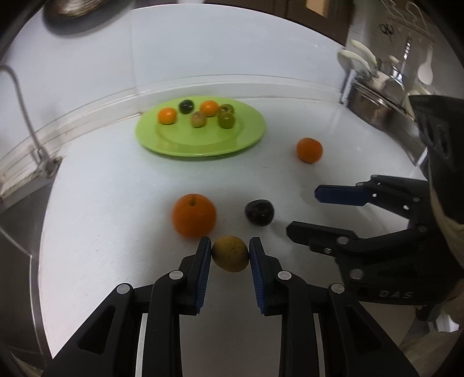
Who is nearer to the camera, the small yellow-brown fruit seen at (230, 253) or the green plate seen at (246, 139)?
small yellow-brown fruit
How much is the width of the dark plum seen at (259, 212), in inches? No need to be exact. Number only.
1
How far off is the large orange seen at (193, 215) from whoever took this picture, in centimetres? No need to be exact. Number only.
14
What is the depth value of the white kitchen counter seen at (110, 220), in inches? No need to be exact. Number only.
6
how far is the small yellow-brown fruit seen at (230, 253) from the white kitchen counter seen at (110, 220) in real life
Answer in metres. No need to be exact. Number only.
0.14
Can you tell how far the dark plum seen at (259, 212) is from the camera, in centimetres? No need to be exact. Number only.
16
